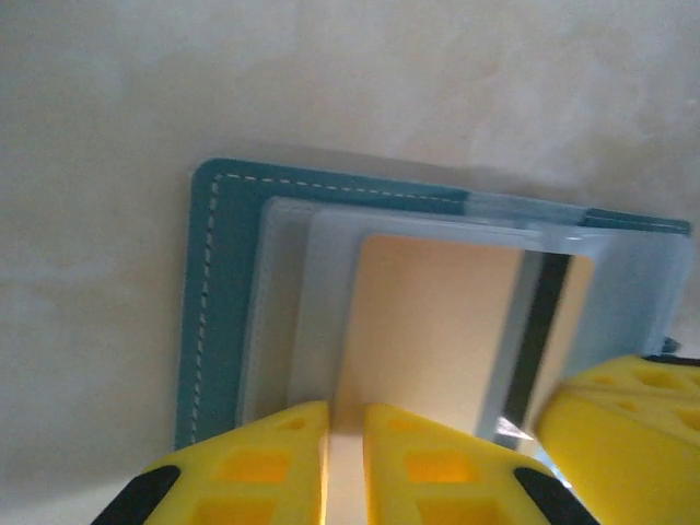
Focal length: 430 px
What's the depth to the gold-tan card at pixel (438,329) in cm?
around 9.9cm

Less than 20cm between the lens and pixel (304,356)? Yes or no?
yes

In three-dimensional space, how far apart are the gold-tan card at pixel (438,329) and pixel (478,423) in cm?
around 3.3cm

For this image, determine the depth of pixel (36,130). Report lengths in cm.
around 6.2cm

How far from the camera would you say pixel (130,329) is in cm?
around 7.7cm

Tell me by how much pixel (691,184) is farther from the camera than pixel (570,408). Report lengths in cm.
around 4.6cm

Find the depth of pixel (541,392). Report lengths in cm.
around 11.6cm

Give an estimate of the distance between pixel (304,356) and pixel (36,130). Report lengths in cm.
around 6.0cm

